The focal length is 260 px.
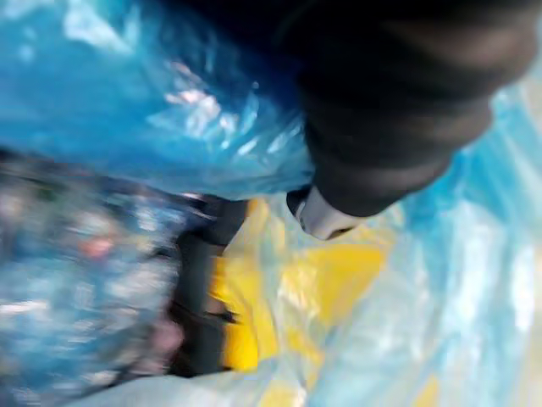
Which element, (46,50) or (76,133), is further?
(76,133)

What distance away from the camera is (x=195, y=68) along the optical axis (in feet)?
0.266

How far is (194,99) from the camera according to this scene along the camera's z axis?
0.283 feet

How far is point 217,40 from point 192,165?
4.4 cm

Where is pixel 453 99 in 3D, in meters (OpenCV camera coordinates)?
(0.049, -0.031, 0.072)

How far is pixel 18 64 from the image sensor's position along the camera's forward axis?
6.7cm

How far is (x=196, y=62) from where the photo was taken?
80 millimetres

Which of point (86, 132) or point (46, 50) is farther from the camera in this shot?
point (86, 132)

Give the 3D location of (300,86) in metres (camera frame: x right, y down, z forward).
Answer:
(0.007, -0.040, 0.082)

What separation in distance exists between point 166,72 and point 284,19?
4.1 centimetres

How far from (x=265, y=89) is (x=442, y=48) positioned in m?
0.053

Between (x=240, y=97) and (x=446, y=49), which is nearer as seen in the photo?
(x=446, y=49)

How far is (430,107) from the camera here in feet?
0.259

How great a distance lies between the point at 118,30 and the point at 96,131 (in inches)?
1.61

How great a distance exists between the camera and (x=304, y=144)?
0.379 ft

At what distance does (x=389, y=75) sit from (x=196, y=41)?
57mm

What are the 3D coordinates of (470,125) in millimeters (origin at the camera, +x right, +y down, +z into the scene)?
(52, -23, 70)

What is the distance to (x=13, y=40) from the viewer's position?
0.061 m

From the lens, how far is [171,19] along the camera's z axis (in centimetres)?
6.5

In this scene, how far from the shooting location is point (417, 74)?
73 millimetres

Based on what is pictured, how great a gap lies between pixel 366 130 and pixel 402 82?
19 mm
